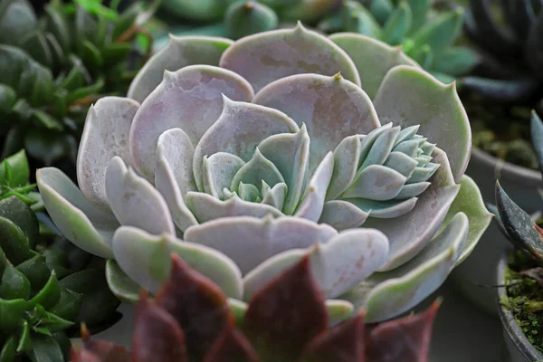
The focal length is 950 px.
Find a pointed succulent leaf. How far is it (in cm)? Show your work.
Location: (257, 236)
Edges: (185, 238), (335, 233)
Size in pixels = √((335 - 185)² + (238 - 233)²) = 150 px
True size ≈ 3.7 cm
Depth = focal length · true size / size in pixels = 950 · 3.7 / 150 = 23.4 cm
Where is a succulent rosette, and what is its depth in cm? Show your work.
Location: (276, 169)
Edges: (41, 169), (475, 187)
Size in pixels = √((475 - 41)² + (187 - 169)²) = 434 px
True size ≈ 11.9 cm
Depth = focal length · true size / size in pixels = 950 · 11.9 / 434 = 26.0 cm
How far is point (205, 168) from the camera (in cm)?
25.6
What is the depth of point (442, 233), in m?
0.252
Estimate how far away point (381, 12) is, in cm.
38.0
